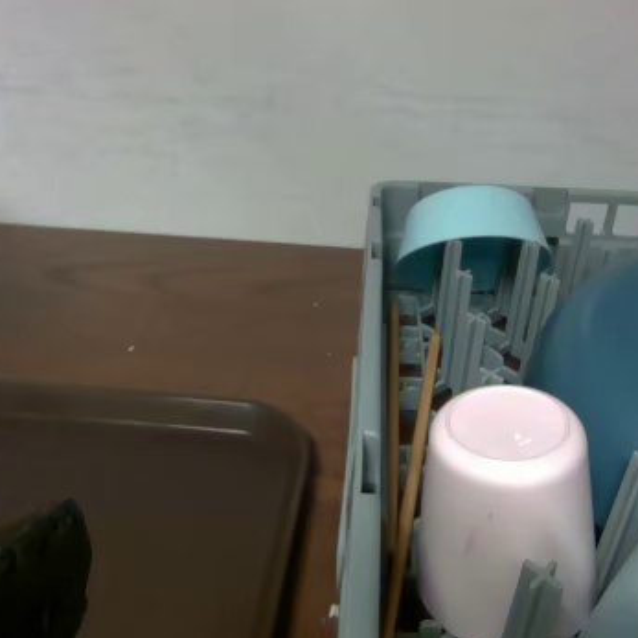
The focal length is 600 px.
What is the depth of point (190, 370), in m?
0.421
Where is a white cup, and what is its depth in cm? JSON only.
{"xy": [506, 477], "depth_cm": 19.7}
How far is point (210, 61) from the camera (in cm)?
54.5
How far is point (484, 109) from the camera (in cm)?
54.1
